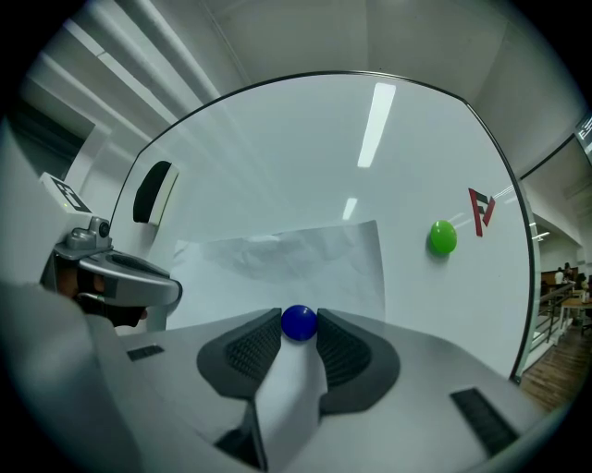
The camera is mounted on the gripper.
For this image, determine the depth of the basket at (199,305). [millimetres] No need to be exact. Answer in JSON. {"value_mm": null}
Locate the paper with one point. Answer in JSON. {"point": [296, 263]}
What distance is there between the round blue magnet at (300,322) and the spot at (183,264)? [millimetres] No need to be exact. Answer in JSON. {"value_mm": 149}
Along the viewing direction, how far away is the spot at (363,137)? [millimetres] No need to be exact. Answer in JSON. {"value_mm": 135}
